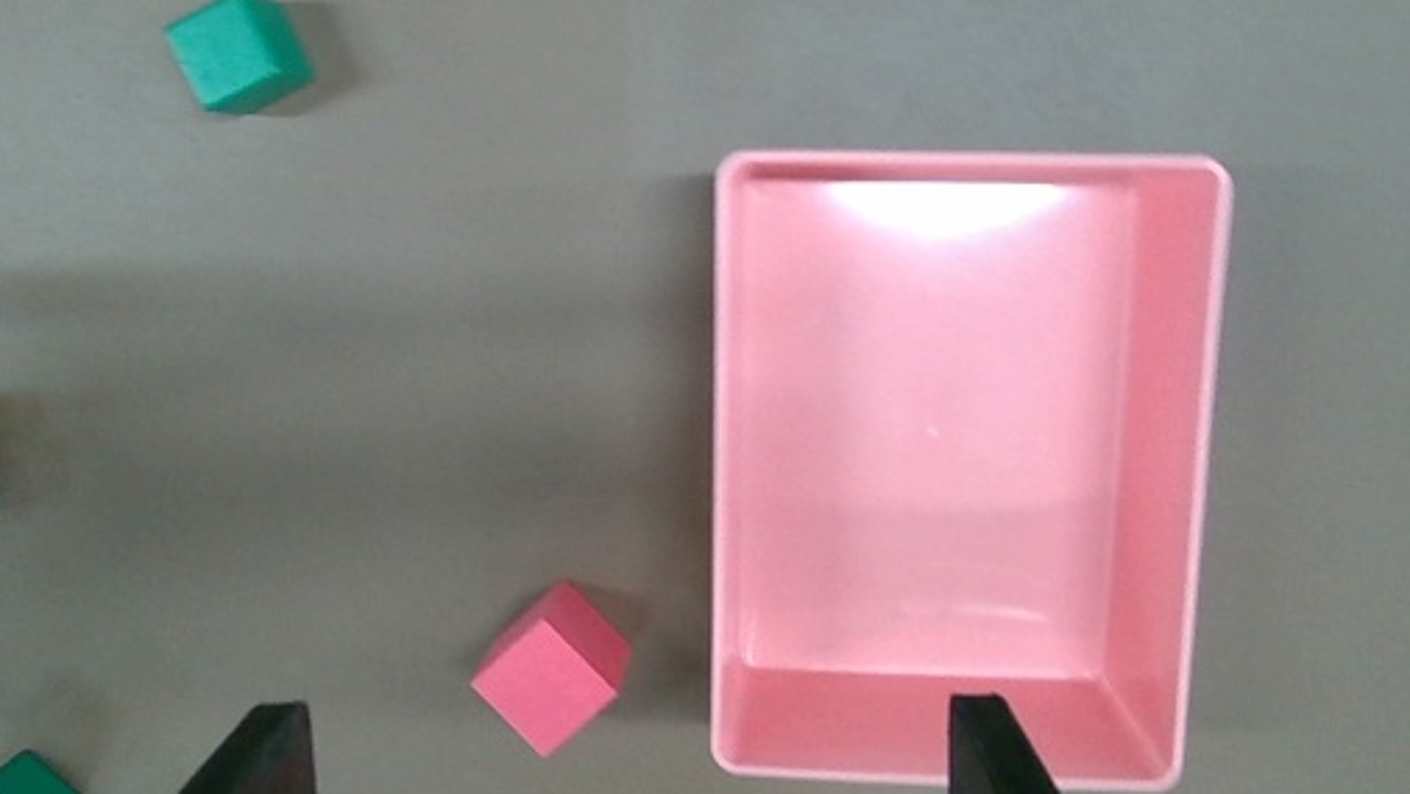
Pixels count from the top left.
Input: How far should the jaws open to grab the green cube at (241,57) in centimetres? Digits only.
Output: 6.3
Input: How much distance separates the camera from the green cube at (241,57) in centimetres? Digits only.
Output: 57.7
Input: What depth does the camera see the pink bin at in centimetres? Digits only.
Output: 61.6
